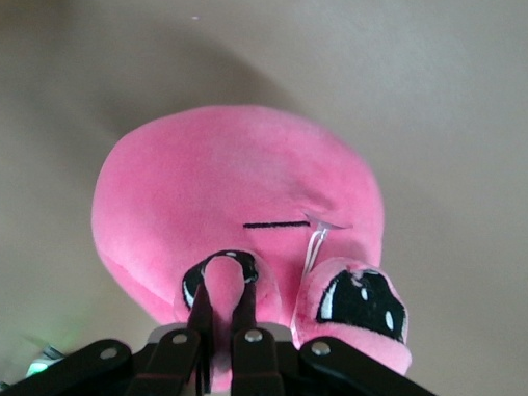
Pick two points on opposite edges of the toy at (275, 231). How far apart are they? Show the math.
True size ~ 17.2 cm
Endpoints: (92, 207), (380, 246)
Size in the image = sqrt((380 - 92)**2 + (246 - 207)**2) = 291 px
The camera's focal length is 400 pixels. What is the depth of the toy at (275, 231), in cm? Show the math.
Depth = focal length * true size / size in the image = 400 * 17.2 / 291 = 23.6 cm
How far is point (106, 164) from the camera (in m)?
0.279
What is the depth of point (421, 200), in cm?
50.7
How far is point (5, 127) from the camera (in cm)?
53.7
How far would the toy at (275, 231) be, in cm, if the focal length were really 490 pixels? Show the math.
Depth = focal length * true size / size in the image = 490 * 17.2 / 291 = 29.0 cm
